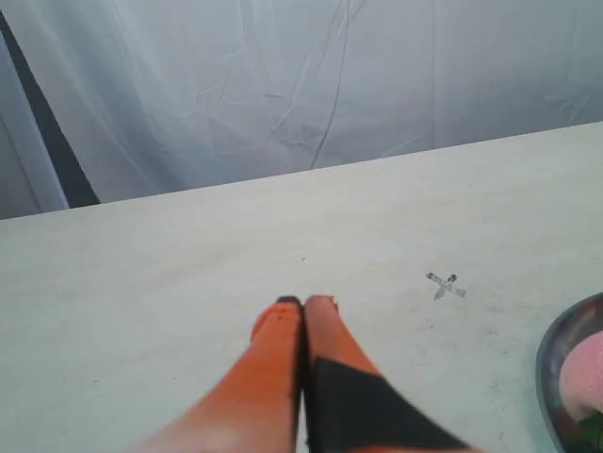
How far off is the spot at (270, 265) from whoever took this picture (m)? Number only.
0.492
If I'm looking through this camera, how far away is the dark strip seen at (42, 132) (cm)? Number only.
93.7
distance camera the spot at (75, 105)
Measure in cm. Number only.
77.7
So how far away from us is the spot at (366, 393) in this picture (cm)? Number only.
7.5
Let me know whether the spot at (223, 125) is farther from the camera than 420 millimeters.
Yes.
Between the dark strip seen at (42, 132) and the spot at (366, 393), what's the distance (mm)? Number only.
1024
